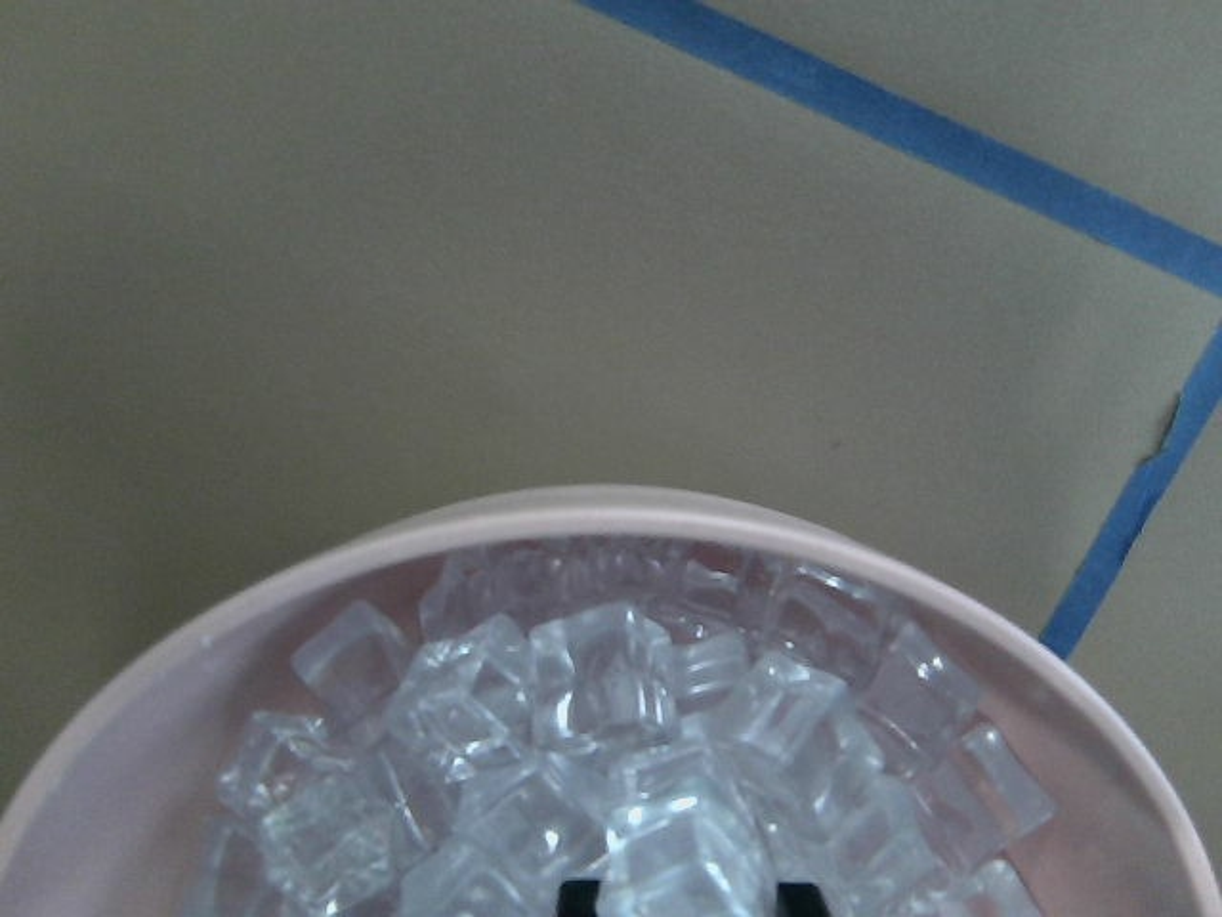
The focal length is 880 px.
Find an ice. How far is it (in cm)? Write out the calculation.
Pixel: (604, 702)
Endpoints: (591, 607), (608, 753)
Size in pixels = √((608 - 591)² + (753 - 607)²) = 147 px
Physical size ≈ 2.8 cm
Depth = focal length · physical size / size in pixels = 880 · 2.8 / 147 = 16.8 cm
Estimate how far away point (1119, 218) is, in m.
0.20
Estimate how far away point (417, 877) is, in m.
0.17
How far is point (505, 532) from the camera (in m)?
0.12
